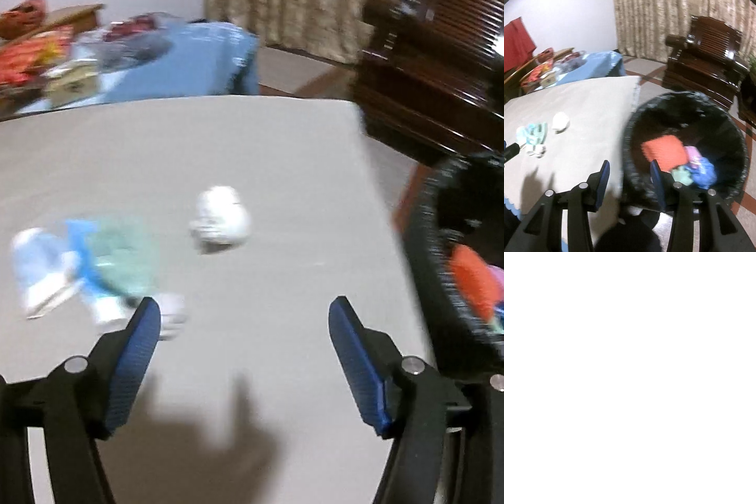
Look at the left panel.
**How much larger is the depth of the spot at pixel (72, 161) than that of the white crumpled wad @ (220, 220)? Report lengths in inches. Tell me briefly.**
Roughly 4.5 inches farther from the camera.

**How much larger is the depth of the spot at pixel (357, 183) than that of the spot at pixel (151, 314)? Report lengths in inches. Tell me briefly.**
Roughly 10.6 inches farther from the camera.

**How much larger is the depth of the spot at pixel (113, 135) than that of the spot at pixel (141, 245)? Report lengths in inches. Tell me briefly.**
Roughly 5.1 inches farther from the camera.

